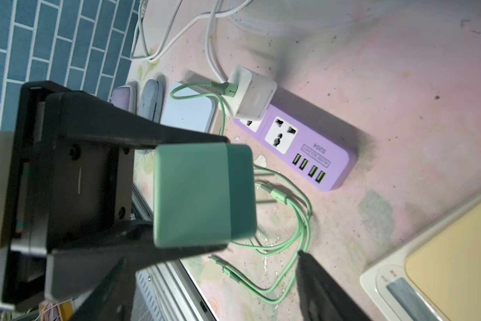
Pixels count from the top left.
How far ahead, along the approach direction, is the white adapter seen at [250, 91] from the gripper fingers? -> 7.9 inches
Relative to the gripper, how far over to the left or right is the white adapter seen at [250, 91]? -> right: 1.8 inches
